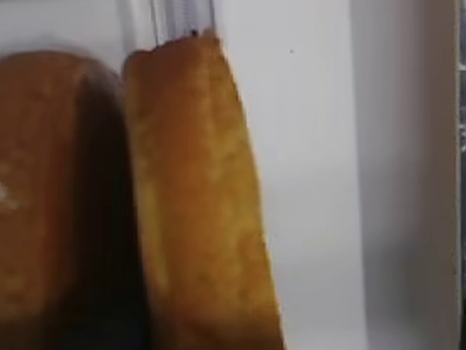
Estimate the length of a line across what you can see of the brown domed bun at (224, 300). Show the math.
True span ≈ 1.7 cm
Edge pixels: (152, 310), (275, 294)
Apparent span = √((275 − 152)² + (310 − 294)²) = 124 px
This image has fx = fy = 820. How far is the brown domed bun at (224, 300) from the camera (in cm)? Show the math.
Distance from the camera = focal length × true span / apparent span = 820 × 1.7 / 124 = 11.2 cm
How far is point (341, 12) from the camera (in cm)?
20.3
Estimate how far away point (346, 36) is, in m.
0.205
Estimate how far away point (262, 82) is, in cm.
20.7
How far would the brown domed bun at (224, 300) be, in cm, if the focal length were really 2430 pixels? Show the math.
Distance from the camera = focal length × true span / apparent span = 2430 × 1.7 / 124 = 33.3 cm
